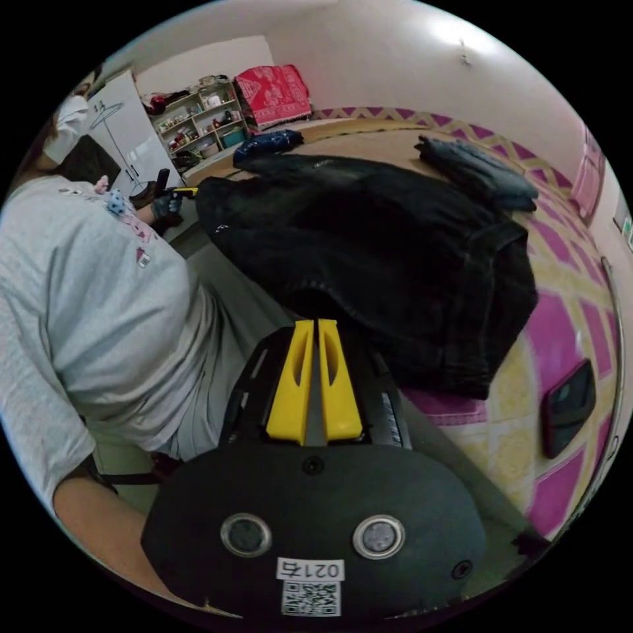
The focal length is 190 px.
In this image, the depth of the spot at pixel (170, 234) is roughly 194.8 cm.
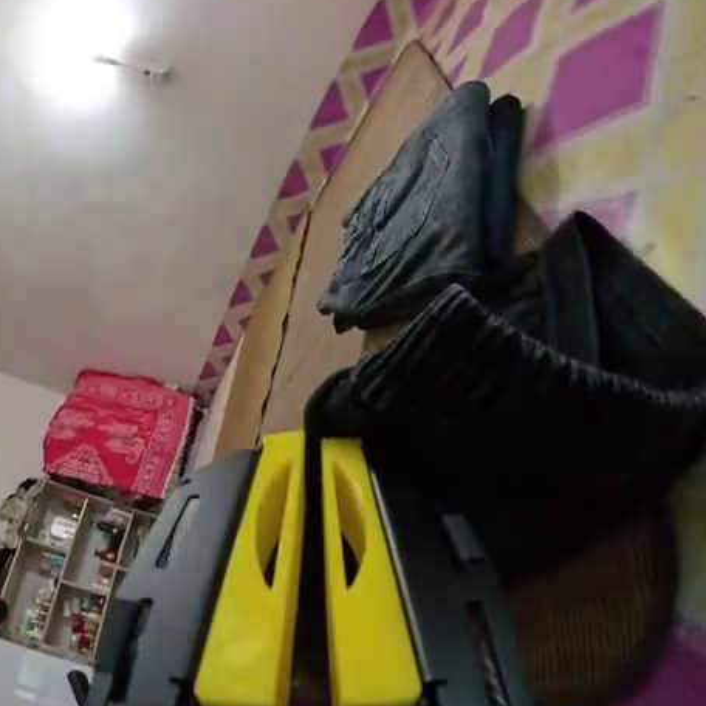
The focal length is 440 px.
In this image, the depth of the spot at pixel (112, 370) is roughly 318.7 cm.
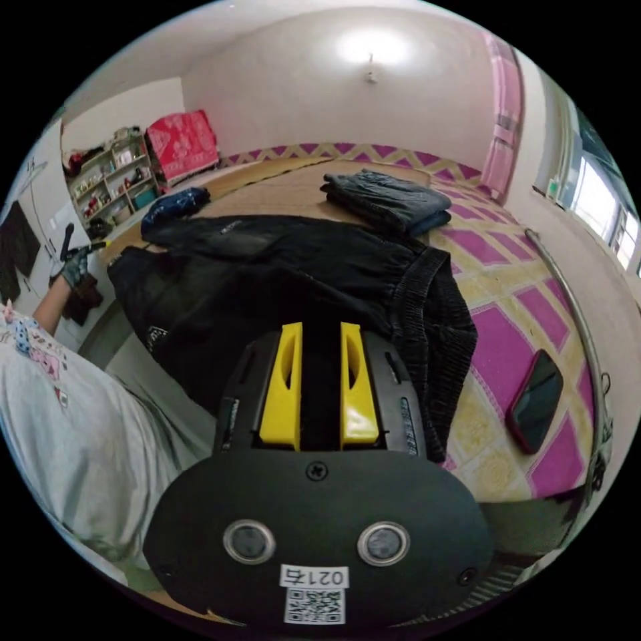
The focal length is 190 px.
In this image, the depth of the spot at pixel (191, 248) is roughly 43.7 cm.
